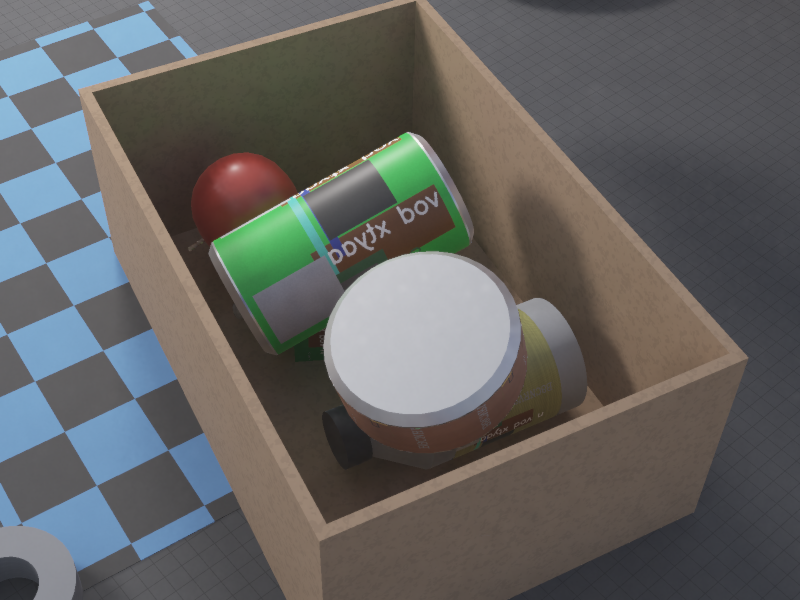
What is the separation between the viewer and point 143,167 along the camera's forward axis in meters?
0.685

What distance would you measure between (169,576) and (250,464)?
8.4 cm

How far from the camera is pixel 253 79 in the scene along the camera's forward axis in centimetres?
67.9

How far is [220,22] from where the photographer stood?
2.895ft

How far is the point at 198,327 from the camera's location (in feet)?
1.786

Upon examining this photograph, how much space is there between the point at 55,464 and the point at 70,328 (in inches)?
3.60

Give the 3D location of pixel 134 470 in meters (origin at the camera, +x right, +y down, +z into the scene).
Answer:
(-0.134, 0.086, 0.623)

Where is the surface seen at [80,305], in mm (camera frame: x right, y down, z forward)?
(-181, 3, 697)

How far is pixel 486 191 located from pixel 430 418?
0.227 m

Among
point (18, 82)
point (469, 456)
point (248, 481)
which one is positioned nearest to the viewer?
point (248, 481)

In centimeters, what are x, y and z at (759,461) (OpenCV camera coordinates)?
(18.5, 8.3, 63.3)

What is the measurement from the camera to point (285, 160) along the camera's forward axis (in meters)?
0.732

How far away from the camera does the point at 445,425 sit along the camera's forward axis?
1.646 ft

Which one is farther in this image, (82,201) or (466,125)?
(82,201)

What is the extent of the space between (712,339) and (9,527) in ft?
1.095

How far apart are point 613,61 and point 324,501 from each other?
0.410 m

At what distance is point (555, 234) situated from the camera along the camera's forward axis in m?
0.635

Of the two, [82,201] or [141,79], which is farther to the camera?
[82,201]

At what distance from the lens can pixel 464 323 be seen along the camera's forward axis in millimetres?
517

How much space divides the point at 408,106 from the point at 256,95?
0.105 m

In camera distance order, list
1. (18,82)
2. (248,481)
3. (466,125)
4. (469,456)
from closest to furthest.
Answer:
(248,481) → (469,456) → (466,125) → (18,82)

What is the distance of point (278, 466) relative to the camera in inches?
19.01
